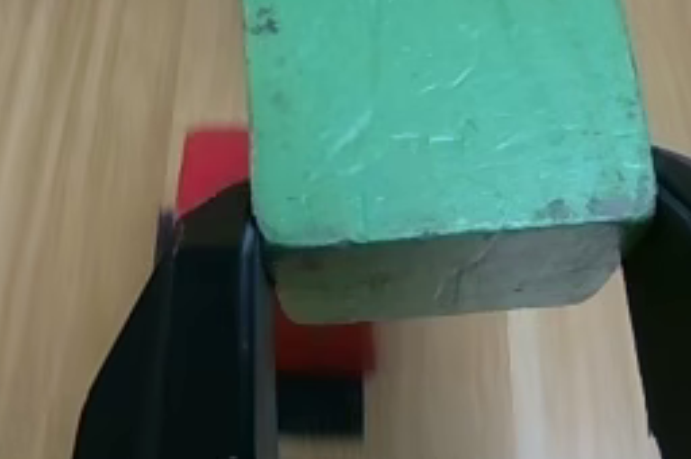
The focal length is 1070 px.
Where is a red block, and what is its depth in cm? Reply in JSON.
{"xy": [214, 152], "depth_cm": 22.1}
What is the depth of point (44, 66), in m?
0.28
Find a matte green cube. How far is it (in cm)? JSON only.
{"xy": [449, 133], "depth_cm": 11.4}
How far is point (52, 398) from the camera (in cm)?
24.0
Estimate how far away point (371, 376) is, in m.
0.24
